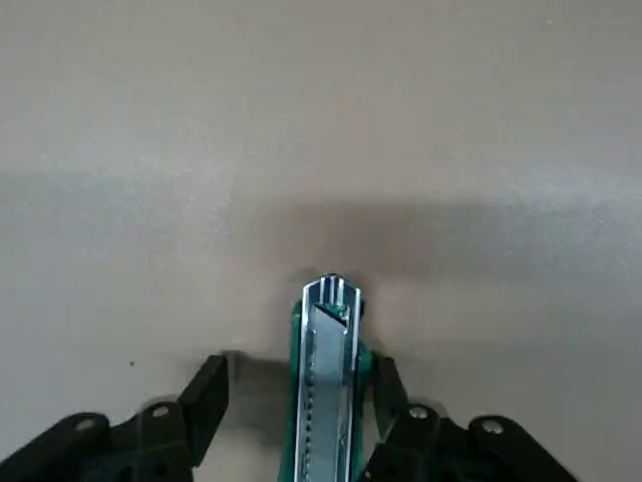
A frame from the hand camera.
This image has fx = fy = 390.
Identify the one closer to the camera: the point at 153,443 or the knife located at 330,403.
point at 153,443
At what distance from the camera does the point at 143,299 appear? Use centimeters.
15.0
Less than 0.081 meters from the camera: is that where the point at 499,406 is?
No
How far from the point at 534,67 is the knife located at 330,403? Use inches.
5.6
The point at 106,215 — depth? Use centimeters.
14.8
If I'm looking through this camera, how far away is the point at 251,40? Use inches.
5.6
